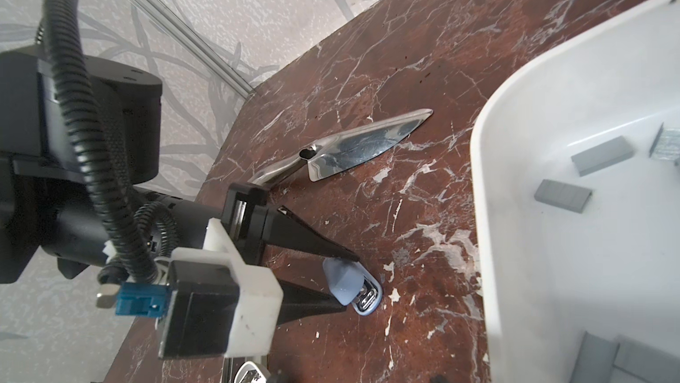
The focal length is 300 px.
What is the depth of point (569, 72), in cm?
16.6
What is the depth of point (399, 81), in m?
0.370
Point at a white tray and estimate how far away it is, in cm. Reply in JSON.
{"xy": [661, 267], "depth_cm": 14.4}
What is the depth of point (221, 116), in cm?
81.8
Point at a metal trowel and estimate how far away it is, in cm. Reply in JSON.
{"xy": [338, 151], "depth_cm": 35.4}
